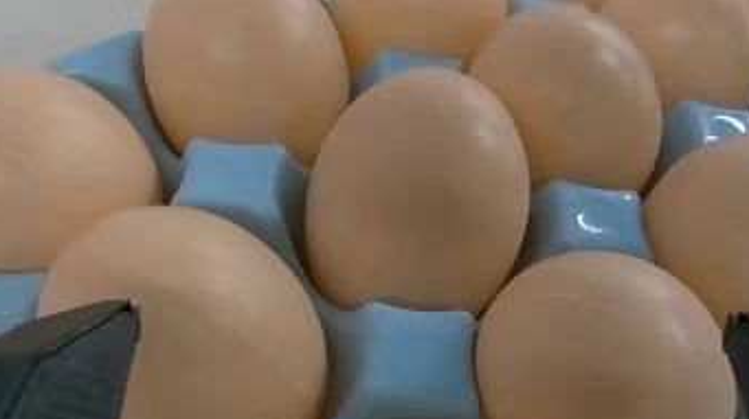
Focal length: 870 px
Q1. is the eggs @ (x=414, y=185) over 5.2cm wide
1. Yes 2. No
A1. 2

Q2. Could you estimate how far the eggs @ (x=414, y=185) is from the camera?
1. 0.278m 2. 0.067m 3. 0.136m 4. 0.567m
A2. 3

